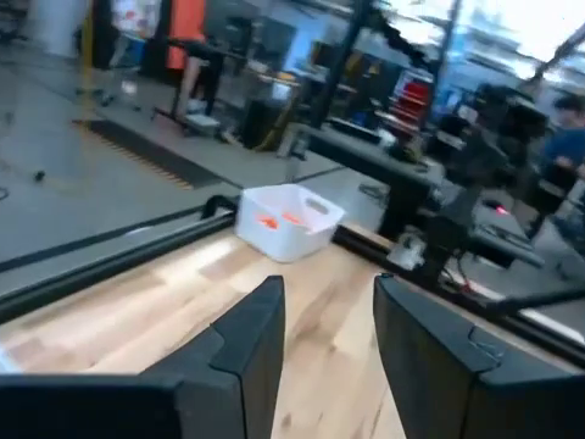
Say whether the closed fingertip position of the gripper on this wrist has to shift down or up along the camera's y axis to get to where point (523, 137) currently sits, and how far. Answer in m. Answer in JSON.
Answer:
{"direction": "up", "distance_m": 0.127}

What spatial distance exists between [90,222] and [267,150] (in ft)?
9.99

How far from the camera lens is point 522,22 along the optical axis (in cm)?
351.8

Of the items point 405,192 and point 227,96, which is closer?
point 405,192

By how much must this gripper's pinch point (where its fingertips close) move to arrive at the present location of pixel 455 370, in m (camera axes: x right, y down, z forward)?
(0.015, 0.004, -0.047)

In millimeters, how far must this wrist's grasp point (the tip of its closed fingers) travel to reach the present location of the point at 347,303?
552

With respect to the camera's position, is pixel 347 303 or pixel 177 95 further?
pixel 177 95

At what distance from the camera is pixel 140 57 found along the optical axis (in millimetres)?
4930

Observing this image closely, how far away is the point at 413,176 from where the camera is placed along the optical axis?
110.9 cm

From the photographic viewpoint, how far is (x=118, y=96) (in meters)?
4.92

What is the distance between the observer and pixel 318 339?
52.9 cm

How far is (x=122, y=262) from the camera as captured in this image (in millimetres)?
514

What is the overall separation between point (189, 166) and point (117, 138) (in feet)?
2.43

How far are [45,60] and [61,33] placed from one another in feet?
1.84

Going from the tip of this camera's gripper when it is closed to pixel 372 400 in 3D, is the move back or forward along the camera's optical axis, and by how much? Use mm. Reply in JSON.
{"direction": "forward", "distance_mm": 348}

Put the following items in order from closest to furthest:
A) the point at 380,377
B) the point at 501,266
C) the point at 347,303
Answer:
the point at 380,377
the point at 347,303
the point at 501,266

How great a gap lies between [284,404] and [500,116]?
46.6 centimetres

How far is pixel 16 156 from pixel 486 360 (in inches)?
127.78

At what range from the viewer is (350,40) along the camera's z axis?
3.846ft

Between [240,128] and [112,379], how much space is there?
5146mm

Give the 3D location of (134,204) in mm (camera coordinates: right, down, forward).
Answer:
(-1051, -101, 2627)

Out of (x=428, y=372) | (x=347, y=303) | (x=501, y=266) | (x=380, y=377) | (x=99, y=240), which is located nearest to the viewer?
(x=428, y=372)

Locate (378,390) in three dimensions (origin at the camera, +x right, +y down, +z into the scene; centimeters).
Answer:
(10.4, 20.8, 47.5)

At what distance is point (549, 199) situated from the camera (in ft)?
1.65

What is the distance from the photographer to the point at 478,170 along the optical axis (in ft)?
1.56

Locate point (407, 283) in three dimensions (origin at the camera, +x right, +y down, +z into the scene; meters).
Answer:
(0.232, 0.129, 0.792)

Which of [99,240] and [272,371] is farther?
[99,240]
